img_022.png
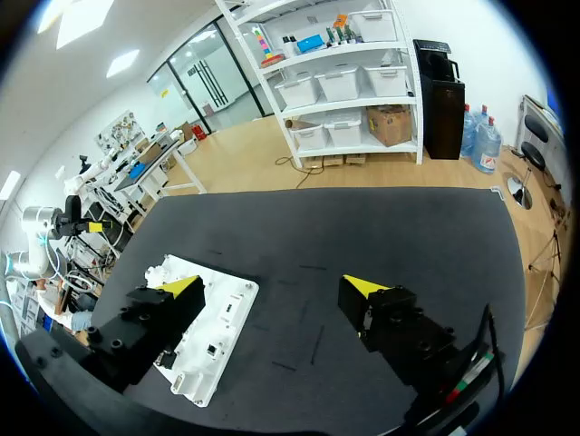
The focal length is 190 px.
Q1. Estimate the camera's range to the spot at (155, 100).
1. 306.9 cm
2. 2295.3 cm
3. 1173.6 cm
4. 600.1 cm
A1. 1.

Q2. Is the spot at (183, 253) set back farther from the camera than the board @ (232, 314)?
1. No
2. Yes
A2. 2.

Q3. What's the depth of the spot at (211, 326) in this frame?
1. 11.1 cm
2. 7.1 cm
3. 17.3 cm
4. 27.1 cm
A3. 4.

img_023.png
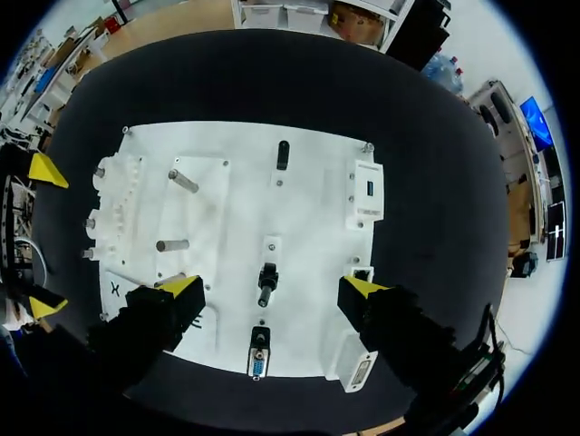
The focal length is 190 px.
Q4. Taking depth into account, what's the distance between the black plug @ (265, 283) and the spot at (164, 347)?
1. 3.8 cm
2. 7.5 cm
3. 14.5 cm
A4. 2.

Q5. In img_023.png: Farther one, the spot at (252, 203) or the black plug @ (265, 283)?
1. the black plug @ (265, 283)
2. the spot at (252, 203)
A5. 2.

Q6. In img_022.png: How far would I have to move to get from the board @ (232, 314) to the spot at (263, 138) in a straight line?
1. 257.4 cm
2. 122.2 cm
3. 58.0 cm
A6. 1.

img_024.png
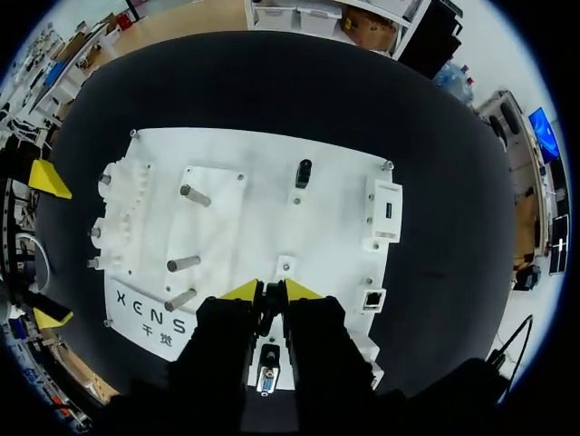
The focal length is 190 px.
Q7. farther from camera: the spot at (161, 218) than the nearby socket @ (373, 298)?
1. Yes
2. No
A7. 1.

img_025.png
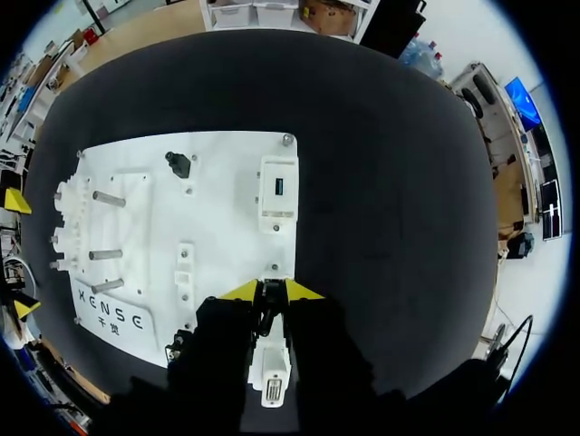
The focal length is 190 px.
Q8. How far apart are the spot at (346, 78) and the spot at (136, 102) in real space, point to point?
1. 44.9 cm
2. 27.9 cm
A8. 2.

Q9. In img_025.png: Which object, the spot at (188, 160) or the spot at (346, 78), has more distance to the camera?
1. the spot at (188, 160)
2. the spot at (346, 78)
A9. 2.

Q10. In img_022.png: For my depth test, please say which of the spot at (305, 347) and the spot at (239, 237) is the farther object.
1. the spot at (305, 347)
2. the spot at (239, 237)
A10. 2.

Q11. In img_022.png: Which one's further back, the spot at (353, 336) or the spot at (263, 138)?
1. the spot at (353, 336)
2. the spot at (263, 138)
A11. 2.

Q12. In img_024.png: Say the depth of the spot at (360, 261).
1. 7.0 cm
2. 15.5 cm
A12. 2.

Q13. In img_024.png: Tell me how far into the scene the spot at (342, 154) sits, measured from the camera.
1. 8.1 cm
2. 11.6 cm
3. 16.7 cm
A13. 3.

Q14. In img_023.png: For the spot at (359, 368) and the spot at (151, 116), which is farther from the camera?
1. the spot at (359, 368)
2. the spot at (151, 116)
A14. 2.

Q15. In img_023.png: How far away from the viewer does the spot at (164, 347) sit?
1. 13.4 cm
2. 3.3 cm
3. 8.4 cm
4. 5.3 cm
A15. 4.

